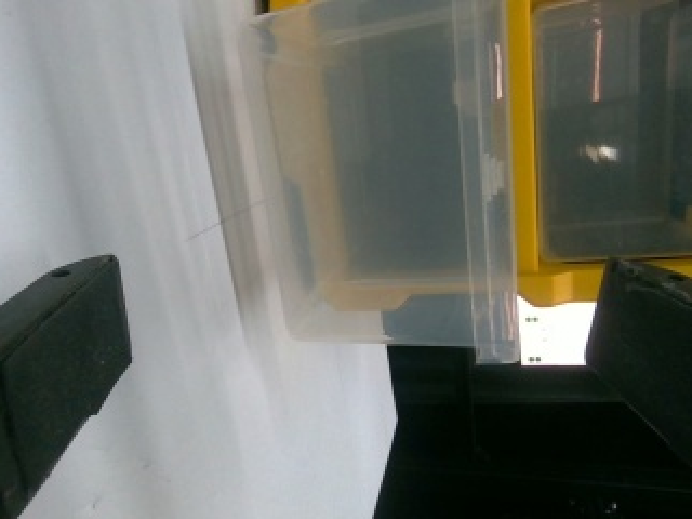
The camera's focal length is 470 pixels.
the spot at x=366, y=269 depth:
0.16 metres
the drawer at x=379, y=163 range from camera:
0.15 metres
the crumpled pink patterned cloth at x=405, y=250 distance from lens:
not in the image
